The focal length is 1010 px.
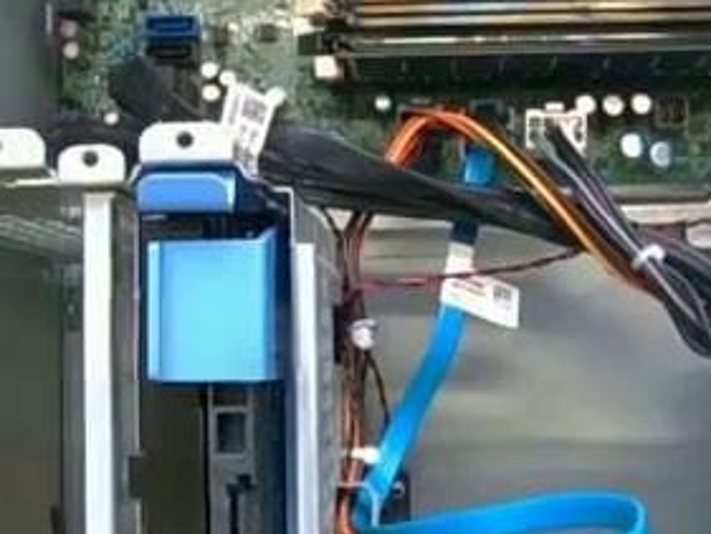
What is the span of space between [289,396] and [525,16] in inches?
6.86

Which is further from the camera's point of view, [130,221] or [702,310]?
[702,310]

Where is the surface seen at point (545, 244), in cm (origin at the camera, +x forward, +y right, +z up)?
(29.9, 5.7, 0.7)

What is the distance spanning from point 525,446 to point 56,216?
0.181 m

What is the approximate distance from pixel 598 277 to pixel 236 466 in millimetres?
188

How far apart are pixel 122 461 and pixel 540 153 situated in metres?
0.155

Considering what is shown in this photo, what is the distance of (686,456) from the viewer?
13.07 inches

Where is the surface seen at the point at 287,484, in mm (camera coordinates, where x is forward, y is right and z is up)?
(200, -13, -43)

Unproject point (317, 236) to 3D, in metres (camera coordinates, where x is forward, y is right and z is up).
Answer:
(0.225, -0.008, 0.007)

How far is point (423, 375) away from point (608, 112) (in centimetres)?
10.9

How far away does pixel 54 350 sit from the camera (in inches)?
13.44

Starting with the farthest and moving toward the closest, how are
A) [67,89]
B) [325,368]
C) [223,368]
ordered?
[67,89], [325,368], [223,368]

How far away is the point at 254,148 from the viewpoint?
0.872ft

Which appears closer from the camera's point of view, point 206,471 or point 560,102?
point 206,471

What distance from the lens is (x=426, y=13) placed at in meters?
0.324

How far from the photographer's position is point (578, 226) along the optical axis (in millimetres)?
270

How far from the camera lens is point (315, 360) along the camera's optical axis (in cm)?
19.9

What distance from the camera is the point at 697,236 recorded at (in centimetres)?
32.7

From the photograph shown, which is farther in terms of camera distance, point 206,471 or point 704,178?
point 704,178

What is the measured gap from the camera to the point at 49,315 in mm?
338

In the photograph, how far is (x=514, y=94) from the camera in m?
0.321

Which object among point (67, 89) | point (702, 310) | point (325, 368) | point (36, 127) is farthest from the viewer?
point (67, 89)

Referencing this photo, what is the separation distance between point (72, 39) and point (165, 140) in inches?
6.44
